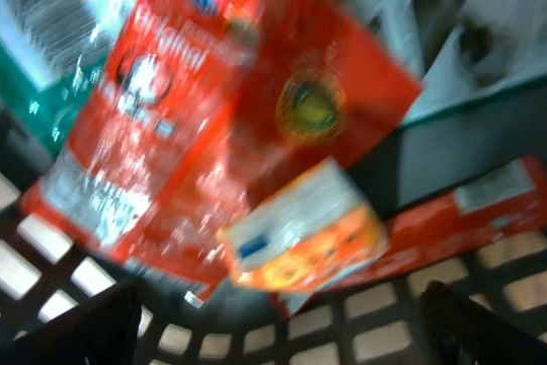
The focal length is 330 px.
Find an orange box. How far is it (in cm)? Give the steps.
Location: (304, 228)
Endpoints: (233, 284), (365, 200)
Size in pixels = √((365 - 233)² + (284 - 200)²) = 156 px
Physical size ≈ 5.4 cm
Depth = focal length × physical size / size in pixels = 330 × 5.4 / 156 = 11.4 cm
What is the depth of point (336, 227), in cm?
10.7
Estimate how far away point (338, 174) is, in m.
0.113
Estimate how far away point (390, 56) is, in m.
0.126
